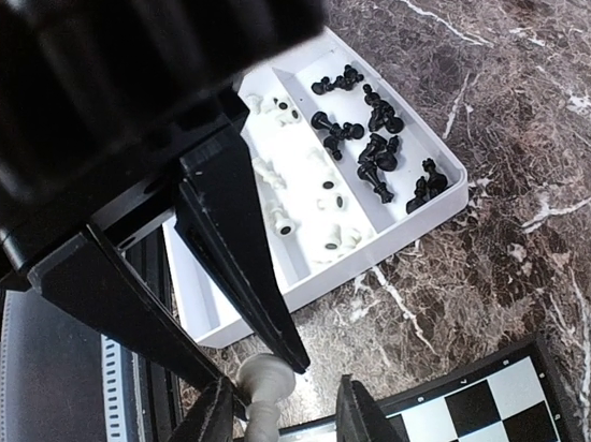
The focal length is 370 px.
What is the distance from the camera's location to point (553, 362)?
0.637 feet

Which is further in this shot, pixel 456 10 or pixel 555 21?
pixel 456 10

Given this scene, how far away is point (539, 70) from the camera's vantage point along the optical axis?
0.289m

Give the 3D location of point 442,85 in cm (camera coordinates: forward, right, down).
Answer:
(33.5, 14.9, -13.6)

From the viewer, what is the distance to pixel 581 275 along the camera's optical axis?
8.47 inches

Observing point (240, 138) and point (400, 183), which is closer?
point (240, 138)

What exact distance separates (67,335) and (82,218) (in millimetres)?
489

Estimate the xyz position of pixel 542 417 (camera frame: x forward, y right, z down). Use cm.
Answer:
(18.0, 16.2, 12.9)

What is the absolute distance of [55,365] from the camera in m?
0.433

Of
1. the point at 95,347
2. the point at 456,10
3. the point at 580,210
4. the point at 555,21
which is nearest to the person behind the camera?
the point at 580,210

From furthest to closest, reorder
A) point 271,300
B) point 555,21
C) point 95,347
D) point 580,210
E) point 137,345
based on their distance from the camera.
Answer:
point 95,347
point 555,21
point 580,210
point 271,300
point 137,345

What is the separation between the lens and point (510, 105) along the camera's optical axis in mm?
292

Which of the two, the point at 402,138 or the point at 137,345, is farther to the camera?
the point at 402,138

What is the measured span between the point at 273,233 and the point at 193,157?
258mm

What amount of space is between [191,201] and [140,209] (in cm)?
4.0

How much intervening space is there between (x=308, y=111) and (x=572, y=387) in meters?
0.362

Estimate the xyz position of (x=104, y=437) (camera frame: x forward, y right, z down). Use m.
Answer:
(0.344, -0.223, 0.258)

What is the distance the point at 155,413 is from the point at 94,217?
1.106 ft

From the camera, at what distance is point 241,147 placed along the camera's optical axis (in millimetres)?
99

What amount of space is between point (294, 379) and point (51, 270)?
81 millimetres

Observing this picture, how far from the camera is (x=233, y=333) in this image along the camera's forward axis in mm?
307

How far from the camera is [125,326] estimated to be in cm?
8.4

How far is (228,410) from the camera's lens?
0.088 m
